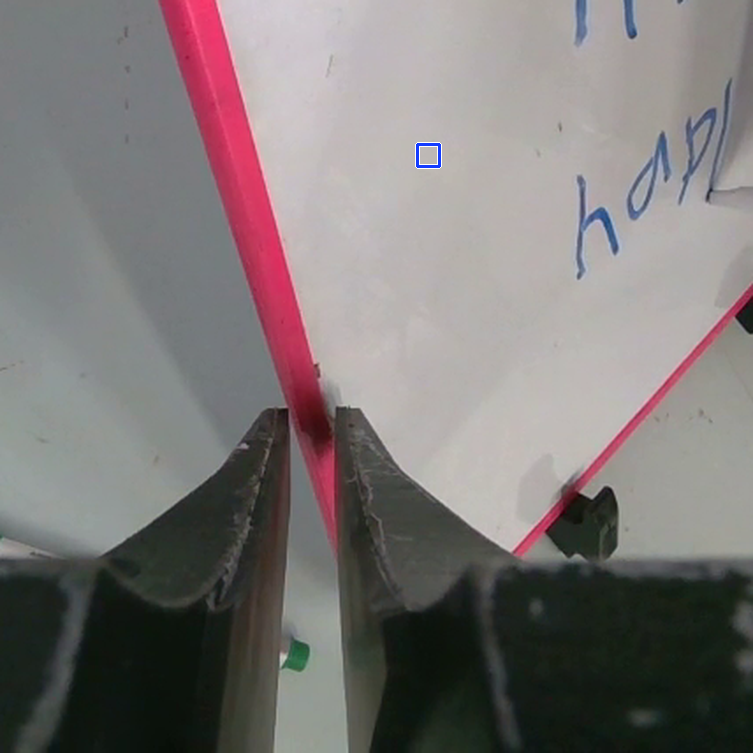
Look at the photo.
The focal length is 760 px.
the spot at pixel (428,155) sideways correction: Right: 2.2 cm.
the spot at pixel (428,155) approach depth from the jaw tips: 3.4 cm.
